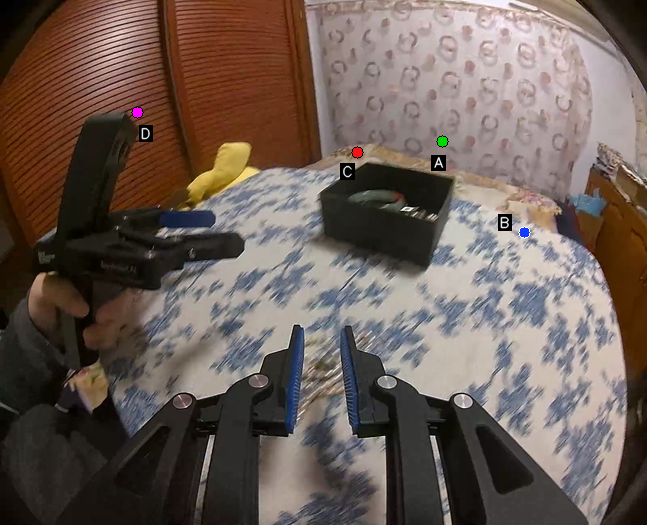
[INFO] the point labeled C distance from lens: 130 centimetres
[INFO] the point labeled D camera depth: 54 centimetres
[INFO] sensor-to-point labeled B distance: 27 centimetres
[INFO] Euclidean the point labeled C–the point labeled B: 121 centimetres
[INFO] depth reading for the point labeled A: 165 centimetres
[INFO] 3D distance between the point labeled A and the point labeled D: 203 centimetres
